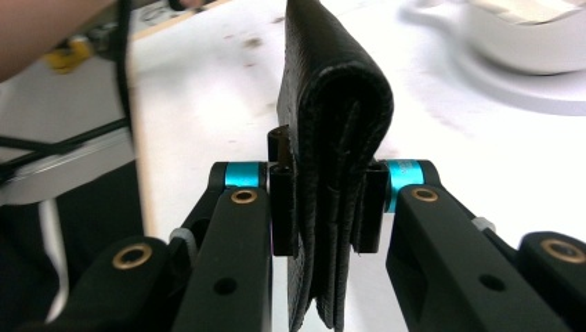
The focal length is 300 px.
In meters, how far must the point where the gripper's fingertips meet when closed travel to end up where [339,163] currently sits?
0.039

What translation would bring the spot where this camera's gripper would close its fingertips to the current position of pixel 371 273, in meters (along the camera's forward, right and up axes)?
(0.081, 0.042, -0.063)

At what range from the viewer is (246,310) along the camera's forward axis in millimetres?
47

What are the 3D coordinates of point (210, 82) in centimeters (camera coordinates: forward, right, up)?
(37.4, -10.2, 10.4)

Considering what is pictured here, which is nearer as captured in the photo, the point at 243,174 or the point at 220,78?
the point at 243,174

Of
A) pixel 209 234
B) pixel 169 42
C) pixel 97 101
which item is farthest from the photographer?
pixel 97 101

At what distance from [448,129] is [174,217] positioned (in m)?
0.243

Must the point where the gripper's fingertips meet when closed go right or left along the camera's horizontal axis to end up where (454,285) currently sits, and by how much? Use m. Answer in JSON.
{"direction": "right", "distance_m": 0.019}

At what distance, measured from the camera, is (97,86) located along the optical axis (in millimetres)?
1793

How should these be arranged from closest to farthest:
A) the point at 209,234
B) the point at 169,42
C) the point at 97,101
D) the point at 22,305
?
the point at 209,234
the point at 22,305
the point at 169,42
the point at 97,101

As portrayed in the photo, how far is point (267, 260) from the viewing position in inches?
2.26

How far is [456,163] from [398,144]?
0.153 feet

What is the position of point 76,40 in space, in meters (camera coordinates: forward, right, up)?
(1.997, -1.447, 0.836)

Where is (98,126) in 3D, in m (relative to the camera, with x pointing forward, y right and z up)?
(1.486, -0.965, 0.194)

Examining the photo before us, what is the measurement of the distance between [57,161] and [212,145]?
139.6cm

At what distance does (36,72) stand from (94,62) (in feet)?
1.582

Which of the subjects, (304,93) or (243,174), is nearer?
(304,93)

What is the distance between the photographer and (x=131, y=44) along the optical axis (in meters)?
0.499

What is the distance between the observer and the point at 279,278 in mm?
203

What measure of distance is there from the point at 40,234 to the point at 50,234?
0.48 inches

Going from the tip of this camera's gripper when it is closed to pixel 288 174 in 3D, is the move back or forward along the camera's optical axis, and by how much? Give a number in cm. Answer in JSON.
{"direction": "back", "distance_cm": 2.6}

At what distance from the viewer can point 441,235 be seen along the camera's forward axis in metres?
0.062

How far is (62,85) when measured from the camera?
1.903m

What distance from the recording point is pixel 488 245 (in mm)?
59

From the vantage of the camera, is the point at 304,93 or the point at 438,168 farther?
the point at 438,168

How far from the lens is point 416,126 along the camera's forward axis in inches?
10.35

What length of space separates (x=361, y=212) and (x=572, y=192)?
7.82 inches
